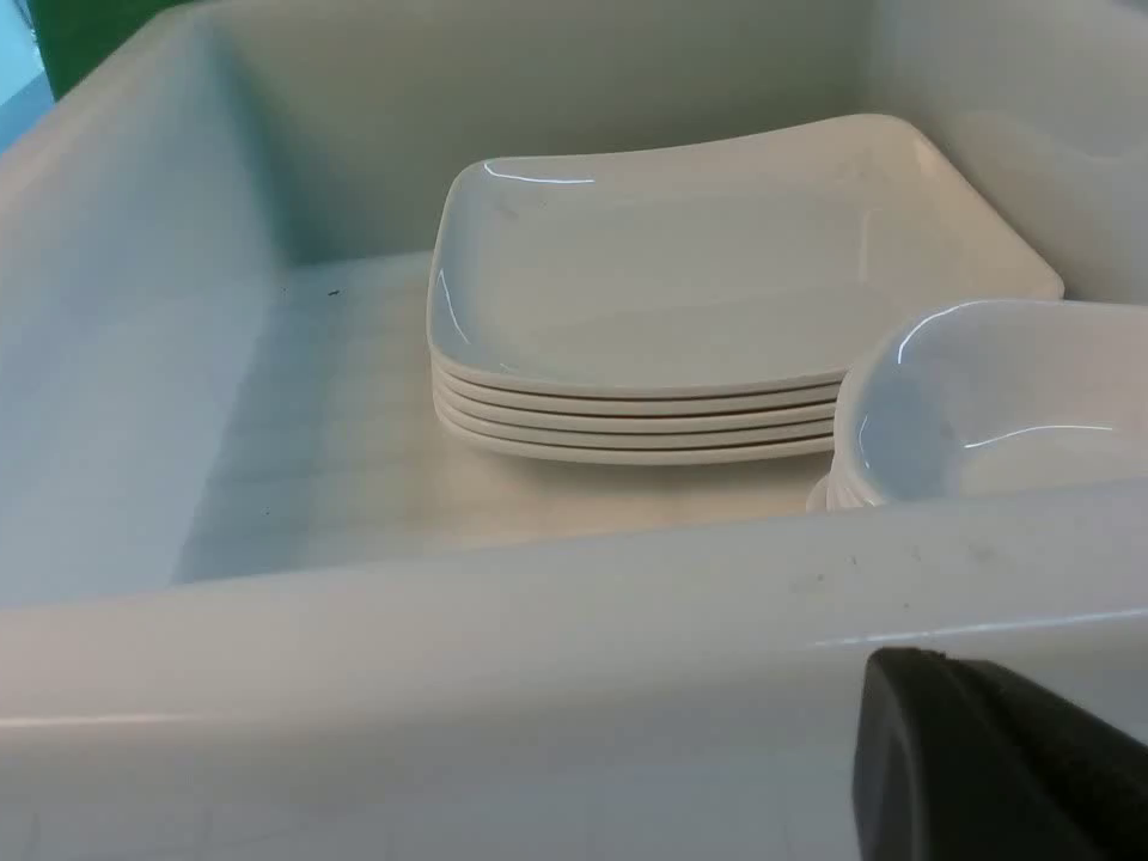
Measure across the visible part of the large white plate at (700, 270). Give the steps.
Physical size ≈ 22.9 cm
Opposite edges: (429, 300), (1010, 229)
Size in pixels = √((1010 − 429)² + (300 − 229)²) = 585 px
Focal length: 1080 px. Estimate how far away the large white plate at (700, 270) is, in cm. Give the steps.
Depth = focal length × physical size / size in pixels = 1080 × 22.9 / 585 = 42.3 cm
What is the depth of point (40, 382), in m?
0.328
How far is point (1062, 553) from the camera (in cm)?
14.5
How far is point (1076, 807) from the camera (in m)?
0.085
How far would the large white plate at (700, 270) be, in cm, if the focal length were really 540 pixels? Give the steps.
Depth = focal length × physical size / size in pixels = 540 × 22.9 / 585 = 21.1 cm
